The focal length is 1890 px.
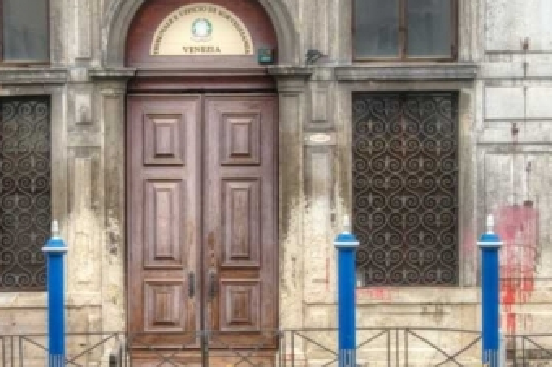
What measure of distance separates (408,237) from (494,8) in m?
2.39

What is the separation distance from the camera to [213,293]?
18.7 metres

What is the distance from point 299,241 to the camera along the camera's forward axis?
18.5m

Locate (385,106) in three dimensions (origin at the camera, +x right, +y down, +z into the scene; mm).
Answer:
(1077, -758, 18706)

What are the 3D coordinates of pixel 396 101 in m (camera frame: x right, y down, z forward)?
(1.19, -0.81, 18.71)

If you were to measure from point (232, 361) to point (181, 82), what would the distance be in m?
2.81

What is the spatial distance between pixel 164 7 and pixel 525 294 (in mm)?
4540

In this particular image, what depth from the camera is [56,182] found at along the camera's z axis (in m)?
18.4

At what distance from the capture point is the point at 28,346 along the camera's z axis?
18.2 meters

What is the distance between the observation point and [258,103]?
742 inches

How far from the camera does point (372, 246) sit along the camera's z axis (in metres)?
18.7

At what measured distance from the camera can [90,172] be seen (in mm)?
18378

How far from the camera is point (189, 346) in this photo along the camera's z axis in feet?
61.0

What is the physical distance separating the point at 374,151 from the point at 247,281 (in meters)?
1.79

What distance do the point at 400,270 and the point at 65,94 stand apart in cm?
372

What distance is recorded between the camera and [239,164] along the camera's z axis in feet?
61.6

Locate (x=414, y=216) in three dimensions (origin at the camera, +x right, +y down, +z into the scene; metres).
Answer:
(1.37, 0.33, 18.77)

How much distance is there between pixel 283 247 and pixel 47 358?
8.57ft
